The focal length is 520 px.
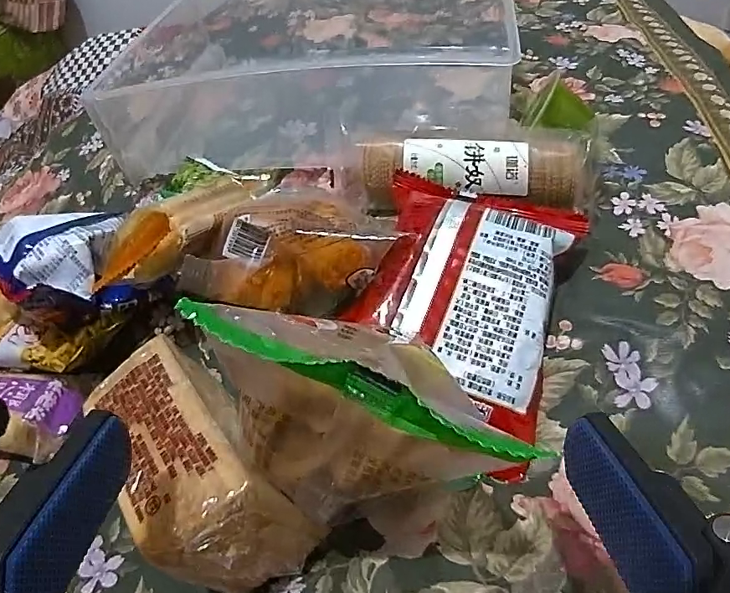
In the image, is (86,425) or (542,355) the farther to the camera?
(542,355)

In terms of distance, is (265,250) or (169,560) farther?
(265,250)

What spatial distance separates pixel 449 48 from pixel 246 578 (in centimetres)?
37.1

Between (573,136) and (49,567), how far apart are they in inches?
9.82

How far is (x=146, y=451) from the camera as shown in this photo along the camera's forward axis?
5.16 inches

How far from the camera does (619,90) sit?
0.311 meters

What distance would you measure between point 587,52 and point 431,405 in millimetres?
376

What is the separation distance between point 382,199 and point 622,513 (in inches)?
7.66

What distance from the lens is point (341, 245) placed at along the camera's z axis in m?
0.198

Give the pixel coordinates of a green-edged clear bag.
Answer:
(353, 391)

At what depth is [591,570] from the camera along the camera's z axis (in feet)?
0.426

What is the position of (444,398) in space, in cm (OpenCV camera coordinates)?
(1.8, 2.3, 11.5)

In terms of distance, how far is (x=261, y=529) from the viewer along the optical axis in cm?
12.6

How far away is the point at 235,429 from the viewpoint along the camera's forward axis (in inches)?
5.42

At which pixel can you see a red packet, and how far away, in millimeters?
[487,291], 187 millimeters

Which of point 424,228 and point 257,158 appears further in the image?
point 257,158

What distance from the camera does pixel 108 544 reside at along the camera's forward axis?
158 mm

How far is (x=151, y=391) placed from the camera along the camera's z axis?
5.73 inches

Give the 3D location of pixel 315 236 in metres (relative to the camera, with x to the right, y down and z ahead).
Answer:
(-0.019, -0.023, 0.199)
